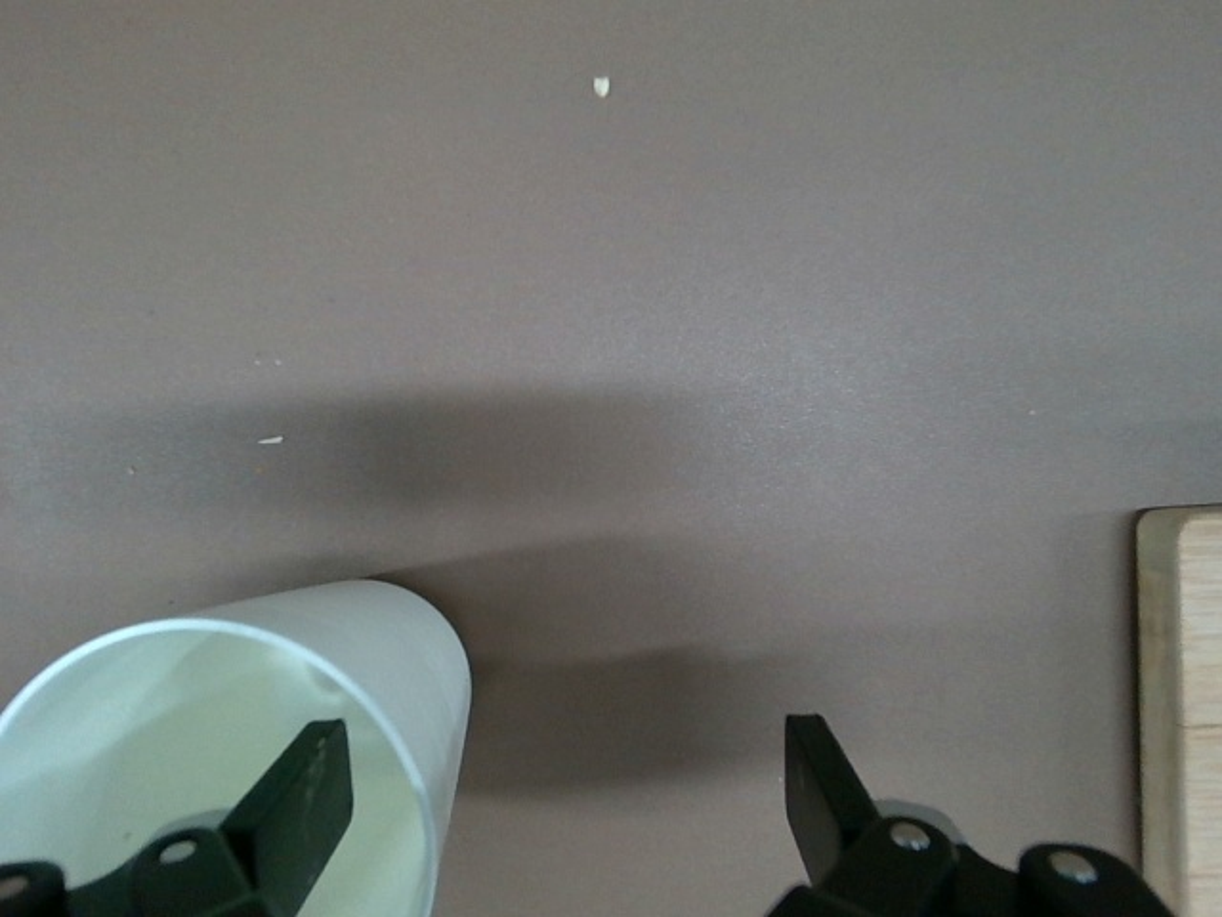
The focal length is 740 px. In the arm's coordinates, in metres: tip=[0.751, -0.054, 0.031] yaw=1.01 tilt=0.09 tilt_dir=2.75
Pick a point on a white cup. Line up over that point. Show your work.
White cup: pixel (138, 740)
Where the gripper would land: (575, 682)
Error right in the picture ≈ -0.086 m
Error up in the picture ≈ 0.005 m (as if seen from straight overhead; perspective puts the point's pixel below the landing spot)
Picture right, in the arm's axes = (cos(yaw), sin(yaw)) = (cos(1.01), sin(1.01)) = (0.532, 0.847)
Picture up, in the arm's axes = (-sin(yaw), cos(yaw)) = (-0.847, 0.532)
Move = error right × picture right + error up × picture up = -0.086 × (0.532, 0.847) + 0.005 × (-0.847, 0.532) = (-0.050, -0.070) m
Goal = tip + move = (0.751, -0.054) + (-0.050, -0.070) = (0.701, -0.124) m
Distance to move = √((-0.050)² + (-0.070)²) = 0.086 m
Lined up before the move (within 0.02 m)? 0.086 ≥ 0.02, so no
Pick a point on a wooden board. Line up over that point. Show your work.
Wooden board: pixel (1177, 539)
Where the gripper would land: (575, 682)
Error right in the picture ≈ 0.150 m
Error up in the picture ≈ 0.039 m
Picture right, in the arm's axes = (cos(yaw), sin(yaw)) = (cos(1.01), sin(1.01)) = (0.532, 0.847)
Picture up, in the arm's axes = (-sin(yaw), cos(yaw)) = (-0.847, 0.532)
Move = error right × picture right + error up × picture up = 0.150 × (0.532, 0.847) + 0.039 × (-0.847, 0.532) = (0.047, 0.148) m
Goal = tip + move = (0.751, -0.054) + (0.047, 0.148) = (0.798, 0.094) m
Distance to move = √(0.047² + 0.148²) = 0.155 m
Lined up before the move (within 0.02 m)? 0.155 ≥ 0.02, so no
